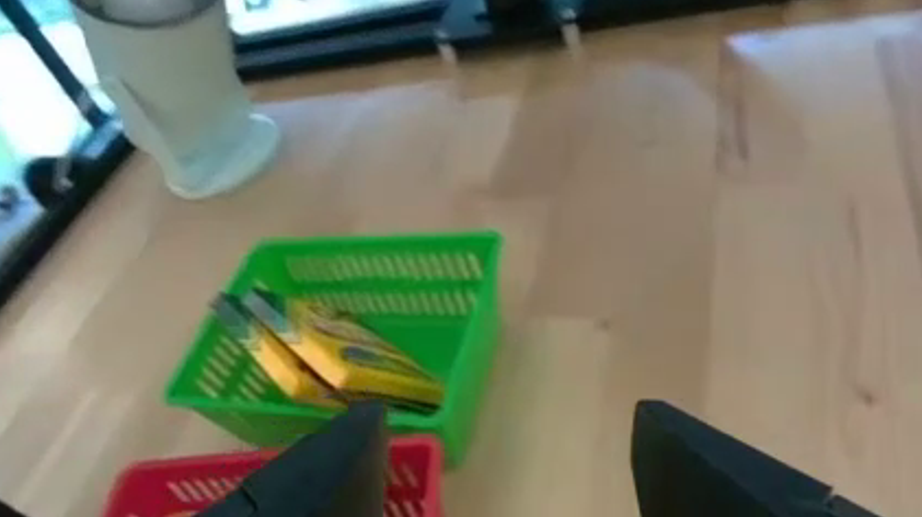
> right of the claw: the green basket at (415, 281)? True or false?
False
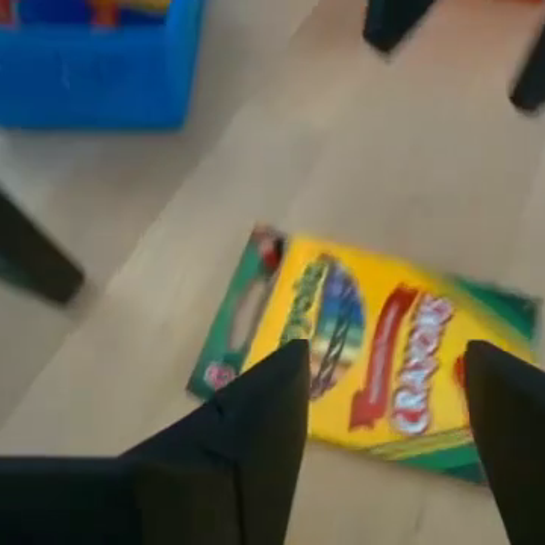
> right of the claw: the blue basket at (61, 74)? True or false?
False
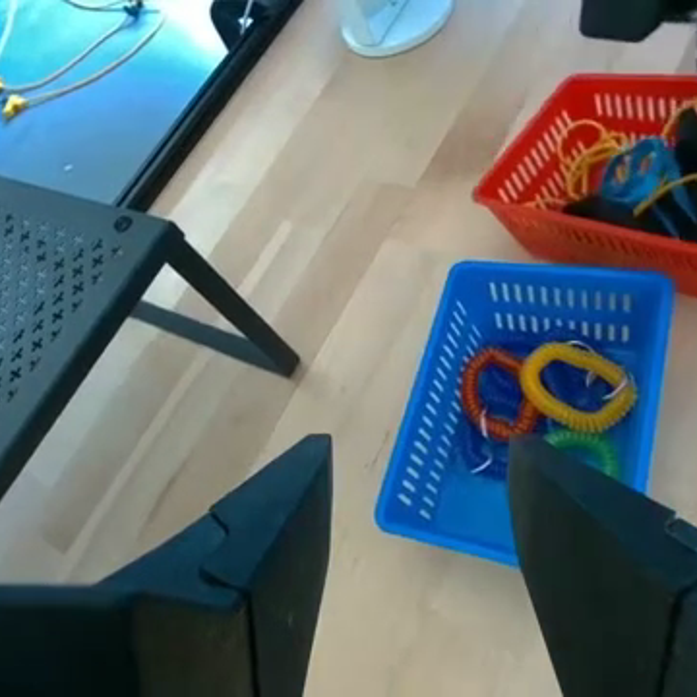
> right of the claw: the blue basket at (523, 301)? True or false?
True
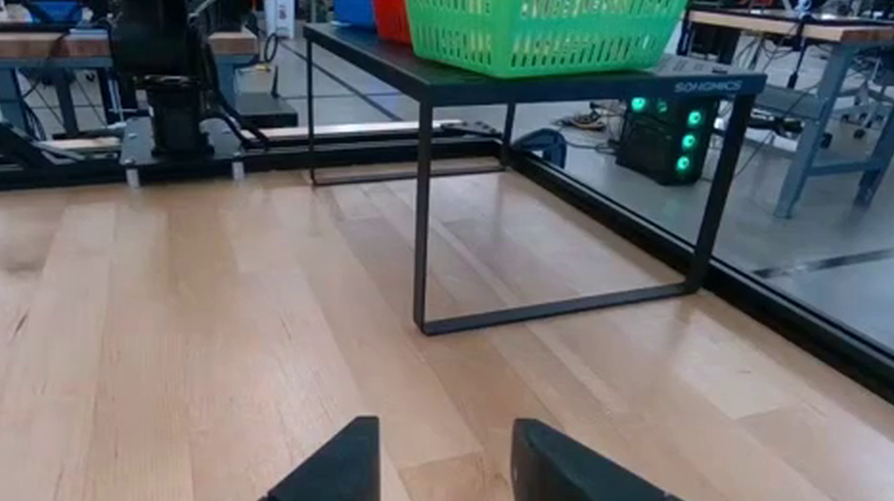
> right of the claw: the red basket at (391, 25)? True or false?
False
